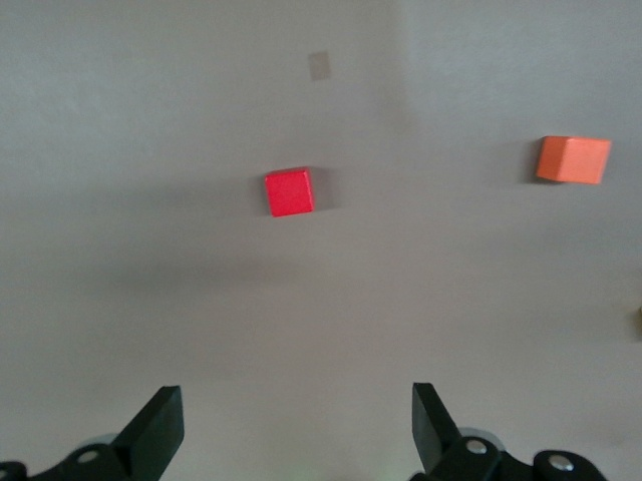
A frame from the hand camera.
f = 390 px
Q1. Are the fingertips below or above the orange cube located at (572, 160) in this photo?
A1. Below.

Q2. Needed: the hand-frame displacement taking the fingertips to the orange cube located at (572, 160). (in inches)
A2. 11.4 inches right, then 5.2 inches up, then 11.1 inches forward.

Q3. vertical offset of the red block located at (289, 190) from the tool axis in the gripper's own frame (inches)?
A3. 3.9 inches up.

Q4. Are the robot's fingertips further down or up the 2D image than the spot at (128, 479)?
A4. Up.

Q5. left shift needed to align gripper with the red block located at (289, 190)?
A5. Yes.

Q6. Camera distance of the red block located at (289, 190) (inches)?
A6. 17.6 inches.

